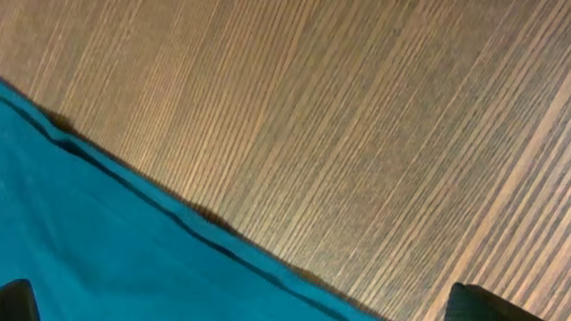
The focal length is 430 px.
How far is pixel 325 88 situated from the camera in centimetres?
22.8

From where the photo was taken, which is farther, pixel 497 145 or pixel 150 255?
pixel 150 255

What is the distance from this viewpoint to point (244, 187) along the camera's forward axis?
0.242m

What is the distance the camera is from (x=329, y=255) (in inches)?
9.15

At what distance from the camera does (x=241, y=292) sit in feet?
0.804

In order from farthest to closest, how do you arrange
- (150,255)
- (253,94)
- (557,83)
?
(150,255) → (253,94) → (557,83)

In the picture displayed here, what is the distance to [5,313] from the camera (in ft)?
0.257

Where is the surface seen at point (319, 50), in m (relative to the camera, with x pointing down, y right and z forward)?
(-0.058, 0.017, 0.227)

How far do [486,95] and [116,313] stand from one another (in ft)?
0.810

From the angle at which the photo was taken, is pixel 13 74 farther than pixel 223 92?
Yes

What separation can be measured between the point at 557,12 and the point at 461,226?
10.8 cm

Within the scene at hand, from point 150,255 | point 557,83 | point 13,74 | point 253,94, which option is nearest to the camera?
point 557,83

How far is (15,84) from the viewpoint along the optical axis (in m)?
0.280

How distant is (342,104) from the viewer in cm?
22.6

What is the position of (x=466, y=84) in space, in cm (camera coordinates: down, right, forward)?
(-3.7, 8.7, 21.1)

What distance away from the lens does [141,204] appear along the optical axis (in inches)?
10.18

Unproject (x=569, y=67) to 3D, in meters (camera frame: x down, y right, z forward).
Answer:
(-0.042, 0.127, 0.201)

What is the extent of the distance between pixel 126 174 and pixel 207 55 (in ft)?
0.294

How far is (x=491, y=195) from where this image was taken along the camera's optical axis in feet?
0.694

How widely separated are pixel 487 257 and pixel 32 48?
0.302 meters

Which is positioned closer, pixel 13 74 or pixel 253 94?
pixel 253 94

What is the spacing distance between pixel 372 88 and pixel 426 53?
0.100 feet

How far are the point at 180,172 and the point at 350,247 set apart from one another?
0.106 metres
